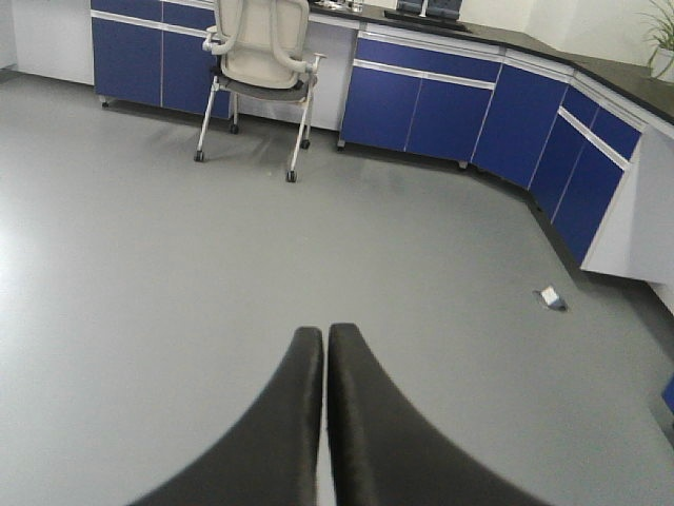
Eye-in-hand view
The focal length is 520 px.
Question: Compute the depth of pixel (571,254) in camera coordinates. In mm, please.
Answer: It's about 2334 millimeters away.

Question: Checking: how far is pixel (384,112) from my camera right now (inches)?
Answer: Looks like 114.8 inches.

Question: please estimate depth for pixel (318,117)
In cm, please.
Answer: I'd say 330.0 centimeters.

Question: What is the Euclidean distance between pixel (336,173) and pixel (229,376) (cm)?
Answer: Around 156.0 centimeters.

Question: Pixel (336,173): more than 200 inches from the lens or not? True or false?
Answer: False

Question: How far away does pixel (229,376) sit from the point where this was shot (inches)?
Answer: Roughly 54.2 inches from the viewpoint.

